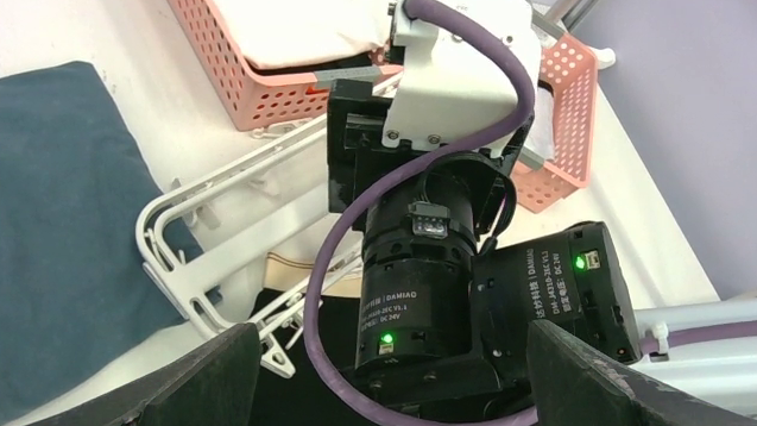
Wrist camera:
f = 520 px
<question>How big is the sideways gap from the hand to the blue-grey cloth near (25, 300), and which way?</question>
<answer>left 9.8 in</answer>
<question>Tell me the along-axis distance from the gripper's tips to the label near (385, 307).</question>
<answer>2.0 in</answer>
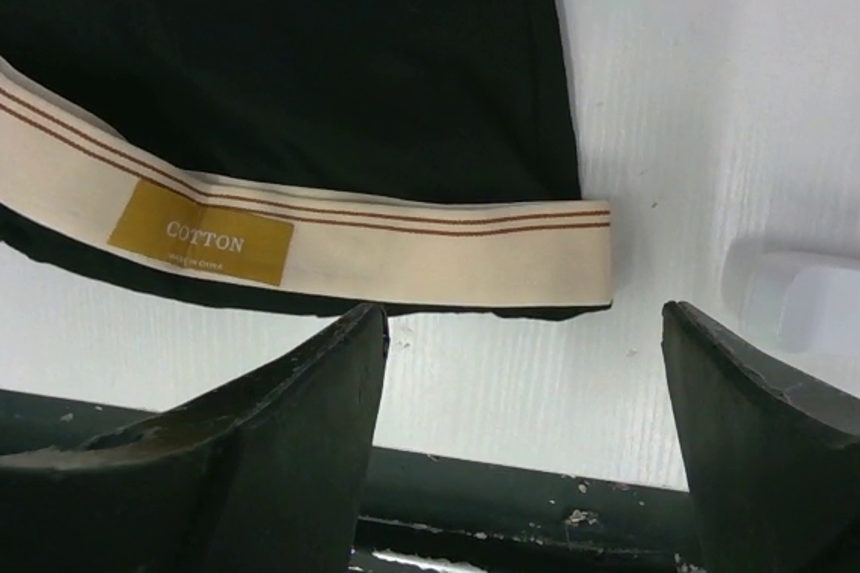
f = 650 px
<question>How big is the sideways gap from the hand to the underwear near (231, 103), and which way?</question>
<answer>left 4.1 in</answer>
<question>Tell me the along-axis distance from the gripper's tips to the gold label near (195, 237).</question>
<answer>2.3 in</answer>
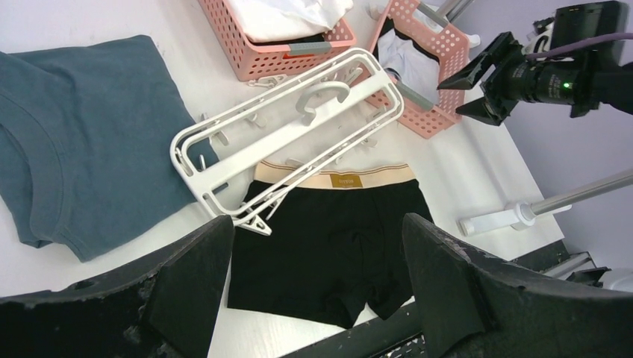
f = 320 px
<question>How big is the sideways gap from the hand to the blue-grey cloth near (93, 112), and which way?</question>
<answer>left 10.1 in</answer>
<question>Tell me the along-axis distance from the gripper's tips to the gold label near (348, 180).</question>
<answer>9.7 in</answer>
